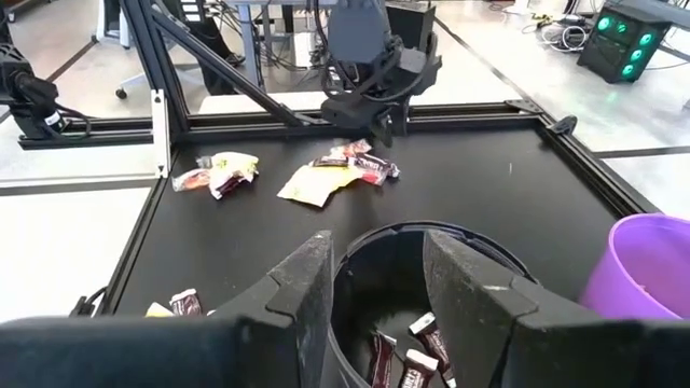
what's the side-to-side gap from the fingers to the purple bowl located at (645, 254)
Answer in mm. Right by 335 millimeters.
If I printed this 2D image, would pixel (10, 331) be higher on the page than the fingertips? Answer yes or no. No.
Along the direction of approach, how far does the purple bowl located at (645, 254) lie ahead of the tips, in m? 0.253 meters.
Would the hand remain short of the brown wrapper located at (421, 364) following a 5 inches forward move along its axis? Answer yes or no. Yes.
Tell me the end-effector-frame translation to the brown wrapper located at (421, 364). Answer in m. Right by 0.065 meters, then down by 0.224 meters, then forward by 0.165 meters.
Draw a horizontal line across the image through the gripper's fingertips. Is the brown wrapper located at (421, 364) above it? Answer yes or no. No.
